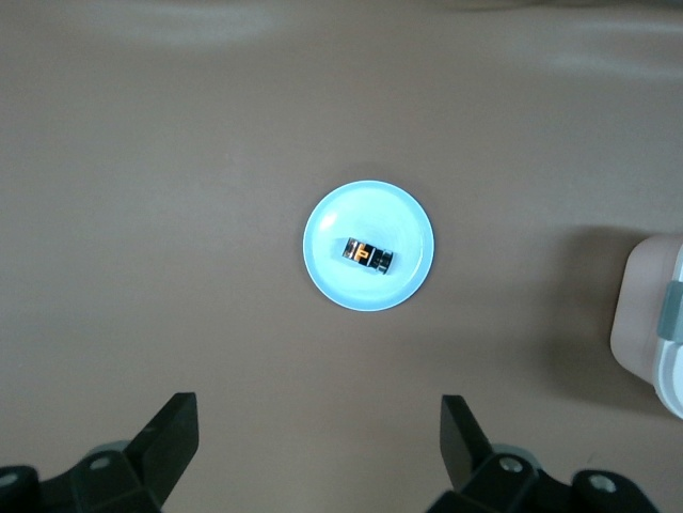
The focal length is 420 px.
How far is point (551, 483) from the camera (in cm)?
10.5
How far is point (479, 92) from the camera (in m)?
0.589
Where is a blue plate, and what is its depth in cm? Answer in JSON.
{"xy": [376, 213], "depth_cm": 60.0}
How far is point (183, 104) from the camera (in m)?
0.611
